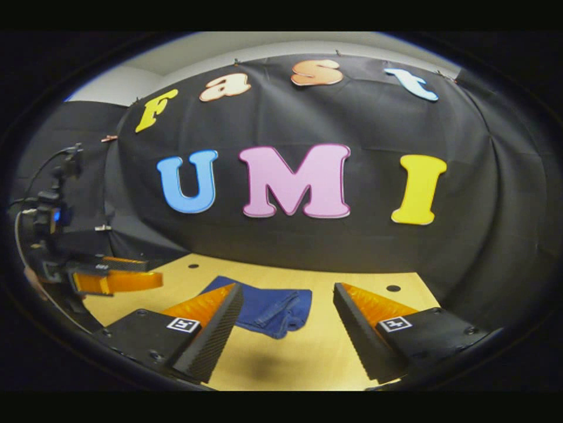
Operator: Depth-wise, the spot at pixel (332, 130) or the spot at pixel (335, 353): which comes first?
Robot: the spot at pixel (335, 353)
Operator: What's the depth of the spot at pixel (373, 158) in this frame (inches)? Round it.
Robot: approx. 20 inches
Operator: In this picture, how far from the camera is the spot at pixel (233, 246) (inches)? Round it.
Robot: approx. 31 inches
Operator: please estimate depth for the spot at pixel (405, 283)
Report lengths in inches. Round it.
Robot: approx. 23 inches
Operator: Has the spot at pixel (159, 161) got more than 10 inches of space between it and the camera? Write 1 for yes and 0 for no.
Robot: 1
Operator: how far between the spot at pixel (405, 283) and the spot at pixel (233, 246)
Report lengths in inches. Round it.
Robot: approx. 29 inches
